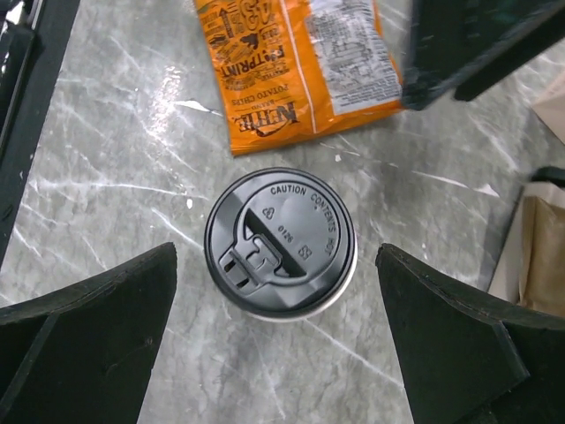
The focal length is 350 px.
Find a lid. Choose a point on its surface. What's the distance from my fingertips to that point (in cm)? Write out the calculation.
Where the fingertips would meet: at (276, 253), depth ≈ 14.9 cm
Lid: at (282, 243), depth ≈ 19.8 cm
Forward = object depth − fingertip depth = 19.8 − 14.9 = 4.9 cm
Right of the fingertips ≈ 0.1 cm
Down from the fingertips ≈ 0.0 cm
Total distance = √(forward² + right² + down²) = √(4.9² + 0.1² + 0.0²) = 4.9 cm
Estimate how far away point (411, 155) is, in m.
0.34
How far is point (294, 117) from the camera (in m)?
0.30
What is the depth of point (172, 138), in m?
0.31
